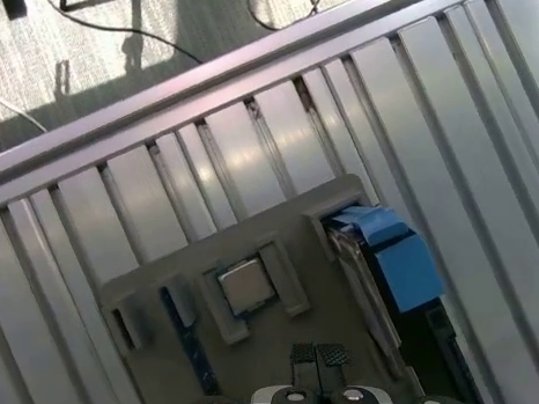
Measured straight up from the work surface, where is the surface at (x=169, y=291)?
It's 1.2 inches up.
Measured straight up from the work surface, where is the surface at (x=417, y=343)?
Its height is 6.2 inches.
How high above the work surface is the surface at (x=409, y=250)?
It's 6.3 inches up.
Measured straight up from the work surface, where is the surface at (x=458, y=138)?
Its height is 0.0 inches.
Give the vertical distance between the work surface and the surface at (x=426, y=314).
Its height is 6.2 inches.
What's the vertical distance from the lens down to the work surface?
The camera is at 13.5 inches.
